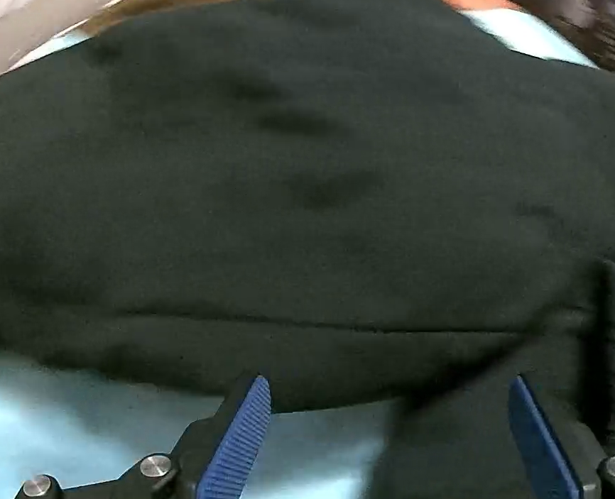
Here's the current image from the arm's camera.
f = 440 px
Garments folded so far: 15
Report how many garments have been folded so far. 15 garments have been folded so far.
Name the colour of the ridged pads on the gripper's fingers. The ridged pads on the gripper's fingers are blue.
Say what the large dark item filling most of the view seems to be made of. It seems to be made of fabric.
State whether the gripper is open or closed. It is open.
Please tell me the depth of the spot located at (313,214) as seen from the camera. About 18.5cm.
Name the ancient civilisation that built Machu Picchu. Machu Picchu was built by the Inca civilisation.
